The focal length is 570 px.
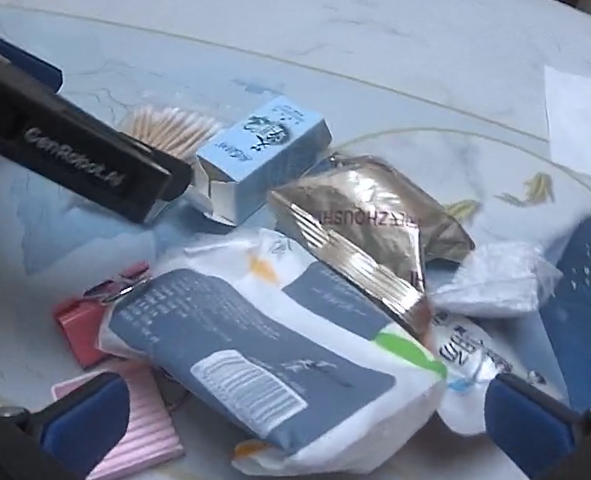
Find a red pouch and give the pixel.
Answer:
(84, 328)

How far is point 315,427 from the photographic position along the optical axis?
0.502 ft

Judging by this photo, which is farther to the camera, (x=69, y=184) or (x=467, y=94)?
(x=467, y=94)

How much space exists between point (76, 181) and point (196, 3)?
327 mm

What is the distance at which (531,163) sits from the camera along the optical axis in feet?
1.19

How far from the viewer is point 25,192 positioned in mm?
289

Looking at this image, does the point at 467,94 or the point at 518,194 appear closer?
the point at 518,194

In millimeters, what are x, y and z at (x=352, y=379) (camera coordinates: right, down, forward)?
(17, 43, 174)

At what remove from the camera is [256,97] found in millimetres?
367

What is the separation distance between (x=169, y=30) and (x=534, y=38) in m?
0.34

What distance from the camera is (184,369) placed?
0.559 ft

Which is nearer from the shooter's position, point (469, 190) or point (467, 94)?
point (469, 190)

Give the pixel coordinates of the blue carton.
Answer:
(265, 154)

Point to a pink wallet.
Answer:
[142,424]

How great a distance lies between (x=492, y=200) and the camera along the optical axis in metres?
0.33

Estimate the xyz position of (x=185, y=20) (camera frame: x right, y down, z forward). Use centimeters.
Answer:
(-8.7, -17.2, 42.4)

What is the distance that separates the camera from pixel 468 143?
36.7 cm

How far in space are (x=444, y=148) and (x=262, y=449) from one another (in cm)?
25.6

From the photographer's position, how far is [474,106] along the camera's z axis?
397 millimetres

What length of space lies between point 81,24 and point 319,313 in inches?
12.98
